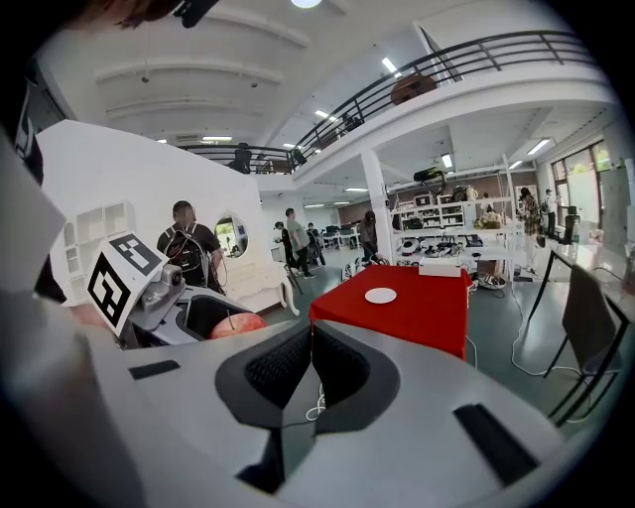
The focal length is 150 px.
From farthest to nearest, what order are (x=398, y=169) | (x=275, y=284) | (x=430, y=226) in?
(x=430, y=226) > (x=398, y=169) > (x=275, y=284)

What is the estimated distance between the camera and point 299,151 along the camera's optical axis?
4.14 metres

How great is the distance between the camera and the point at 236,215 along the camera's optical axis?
1.90 meters

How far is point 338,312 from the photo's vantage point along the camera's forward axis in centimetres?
67.5

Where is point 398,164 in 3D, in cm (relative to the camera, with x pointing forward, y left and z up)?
(378.7, -247.2, 255.1)

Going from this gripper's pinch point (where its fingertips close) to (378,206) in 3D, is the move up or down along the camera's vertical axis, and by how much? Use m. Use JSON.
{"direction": "up", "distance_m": 0.830}

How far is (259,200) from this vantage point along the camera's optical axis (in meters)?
2.14

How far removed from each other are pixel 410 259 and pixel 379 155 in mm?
2660

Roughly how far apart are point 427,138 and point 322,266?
4.17 metres

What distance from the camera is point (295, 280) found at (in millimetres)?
2610

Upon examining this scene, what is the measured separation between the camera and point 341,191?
5.37 meters

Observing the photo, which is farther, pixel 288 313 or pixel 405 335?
pixel 288 313

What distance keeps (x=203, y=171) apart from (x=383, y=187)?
2.82 metres

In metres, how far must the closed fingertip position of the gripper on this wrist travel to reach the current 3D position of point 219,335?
0.13

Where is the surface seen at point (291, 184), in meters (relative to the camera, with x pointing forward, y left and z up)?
(4.202, 0.717, 1.945)

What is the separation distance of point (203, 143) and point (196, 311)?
297.29 inches

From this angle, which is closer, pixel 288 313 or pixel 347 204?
pixel 288 313

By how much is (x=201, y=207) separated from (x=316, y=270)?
3135 mm

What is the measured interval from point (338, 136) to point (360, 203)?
325.9 cm

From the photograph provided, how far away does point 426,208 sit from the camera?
202.1 cm

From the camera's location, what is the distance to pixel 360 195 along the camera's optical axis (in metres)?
5.79

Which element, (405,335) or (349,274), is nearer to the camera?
(405,335)

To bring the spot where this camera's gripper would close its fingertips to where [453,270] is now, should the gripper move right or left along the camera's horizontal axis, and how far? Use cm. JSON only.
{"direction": "right", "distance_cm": 77.6}

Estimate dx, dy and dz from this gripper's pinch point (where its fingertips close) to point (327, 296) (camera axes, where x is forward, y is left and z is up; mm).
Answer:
(746, -80, -219)

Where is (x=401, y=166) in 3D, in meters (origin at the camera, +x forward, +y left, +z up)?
(3.960, -2.683, 2.611)

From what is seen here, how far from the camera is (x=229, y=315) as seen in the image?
198mm

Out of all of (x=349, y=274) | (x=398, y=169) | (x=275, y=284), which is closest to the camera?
(x=275, y=284)
